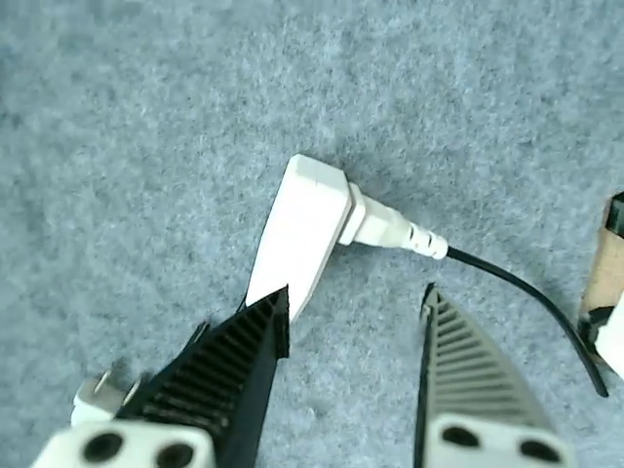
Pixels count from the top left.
As the crow flies, the surface at <370, 27> to the surface at <85, 163> is 10.6 cm.
Measured from the camera, the surface at <45, 24> is 13.5 cm away.
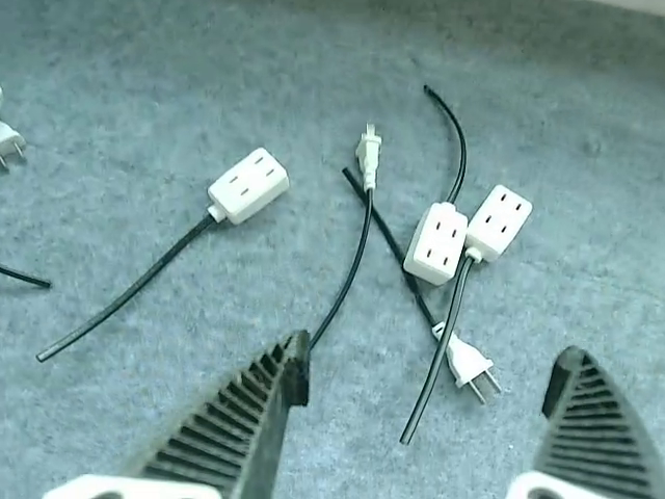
As the crow flies, the surface at <33, 85> to the single outlet at pixel <247, 186> is 18.7 cm.
Measured from the camera, the single outlet at pixel <247, 186> is 30.7 cm away.
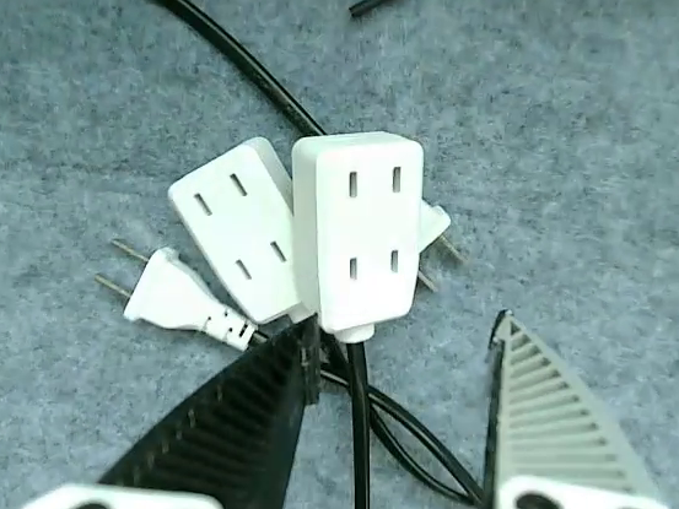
As the crow flies, the white two-prong plug at pixel <167, 294> to the surface at <50, 248> is 4.1 cm.
Measured from the camera, the white two-prong plug at pixel <167, 294> is 17.3 cm away.
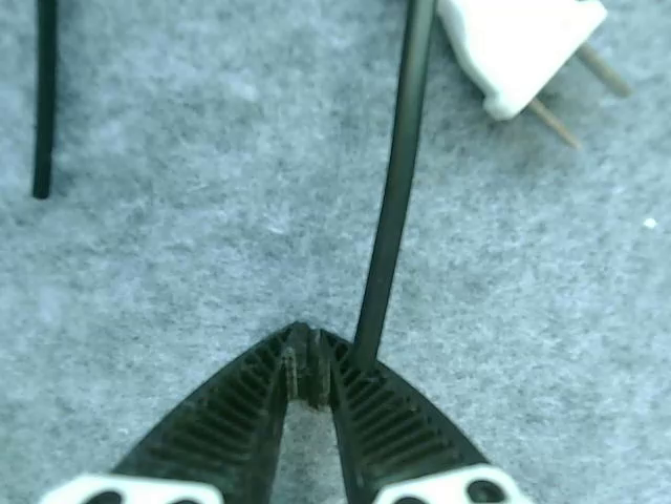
As the crow flies, the surface at <527, 65> to the white two-prong plug at pixel <519, 47> is 0.3 cm.
Measured from the camera, the surface at <373, 416> is 9.2 cm away.
